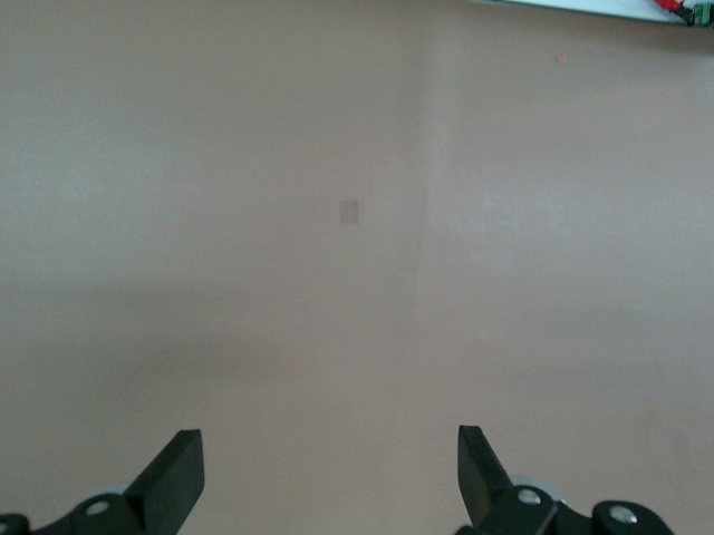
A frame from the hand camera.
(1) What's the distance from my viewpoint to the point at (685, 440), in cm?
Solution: 61.1
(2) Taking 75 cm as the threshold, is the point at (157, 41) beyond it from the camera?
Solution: No
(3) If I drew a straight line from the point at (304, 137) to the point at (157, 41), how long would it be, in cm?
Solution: 21.0
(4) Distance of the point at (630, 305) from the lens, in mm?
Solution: 591
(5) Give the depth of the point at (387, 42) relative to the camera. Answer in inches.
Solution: 21.3
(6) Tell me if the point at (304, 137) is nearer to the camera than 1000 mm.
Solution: Yes
